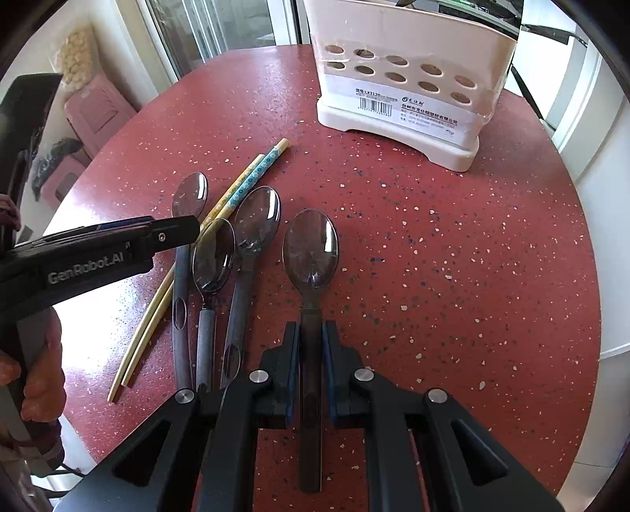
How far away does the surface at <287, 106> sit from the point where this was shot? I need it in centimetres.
23.4 cm or so.
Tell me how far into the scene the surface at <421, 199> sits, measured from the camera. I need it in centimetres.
Around 16.2 cm.
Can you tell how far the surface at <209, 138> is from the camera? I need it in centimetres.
About 22.5 cm.
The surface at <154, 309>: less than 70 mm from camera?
no
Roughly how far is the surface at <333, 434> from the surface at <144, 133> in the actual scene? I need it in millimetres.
They're about 437 mm apart.
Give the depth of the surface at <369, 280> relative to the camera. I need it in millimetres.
That's 142 mm.
